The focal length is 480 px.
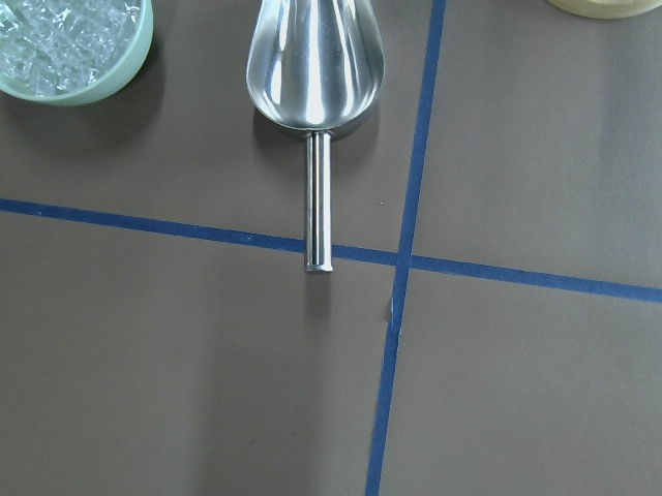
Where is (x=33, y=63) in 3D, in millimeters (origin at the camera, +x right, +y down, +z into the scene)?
(-216, -133, 345)

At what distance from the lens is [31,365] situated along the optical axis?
1.206ft

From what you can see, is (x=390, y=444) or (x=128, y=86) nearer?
(x=390, y=444)

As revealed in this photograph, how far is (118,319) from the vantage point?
36.7cm

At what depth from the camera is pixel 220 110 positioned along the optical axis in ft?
1.230

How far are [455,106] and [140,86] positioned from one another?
0.813 ft

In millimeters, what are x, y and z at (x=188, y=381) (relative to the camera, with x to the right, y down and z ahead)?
(-108, 102, 360)

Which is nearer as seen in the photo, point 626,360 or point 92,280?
point 626,360

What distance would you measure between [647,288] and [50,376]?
1.478ft

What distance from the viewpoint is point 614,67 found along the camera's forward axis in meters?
0.360

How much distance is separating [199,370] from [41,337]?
12.7 cm

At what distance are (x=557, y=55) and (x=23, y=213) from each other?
1.419 feet

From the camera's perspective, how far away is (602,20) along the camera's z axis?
36.3 cm

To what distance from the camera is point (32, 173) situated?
0.380 m

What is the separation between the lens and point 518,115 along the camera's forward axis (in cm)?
36.1

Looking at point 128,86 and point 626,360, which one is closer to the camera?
point 626,360

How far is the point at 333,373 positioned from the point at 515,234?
0.558 feet

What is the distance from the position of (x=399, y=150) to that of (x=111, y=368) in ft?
0.904

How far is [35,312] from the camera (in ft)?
1.216

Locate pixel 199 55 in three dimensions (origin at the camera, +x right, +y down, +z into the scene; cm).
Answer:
(-10.6, -15.2, 37.9)

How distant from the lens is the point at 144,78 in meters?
0.380
